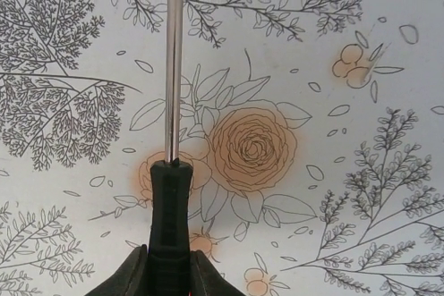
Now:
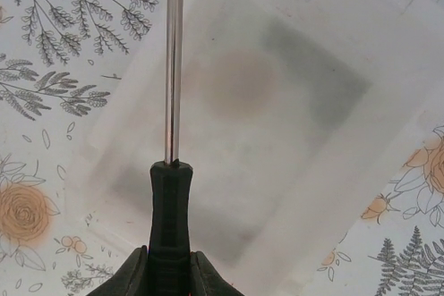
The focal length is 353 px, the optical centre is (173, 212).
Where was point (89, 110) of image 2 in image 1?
out of view
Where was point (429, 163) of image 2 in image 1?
out of view
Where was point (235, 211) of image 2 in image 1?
out of view
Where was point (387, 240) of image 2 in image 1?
out of view
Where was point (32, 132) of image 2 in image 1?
out of view
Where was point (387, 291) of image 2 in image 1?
out of view
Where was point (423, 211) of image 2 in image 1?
out of view
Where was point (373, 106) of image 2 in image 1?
out of view
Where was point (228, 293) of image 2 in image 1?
on the gripper
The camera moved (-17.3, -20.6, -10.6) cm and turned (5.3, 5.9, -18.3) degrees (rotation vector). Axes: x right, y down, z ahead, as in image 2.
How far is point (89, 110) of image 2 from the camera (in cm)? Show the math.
Same point in image 1: out of view, so can't triangulate
Depth ≈ 23.2 cm
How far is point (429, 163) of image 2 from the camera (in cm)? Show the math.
Same point in image 1: out of view, so can't triangulate
Depth ≈ 21.8 cm
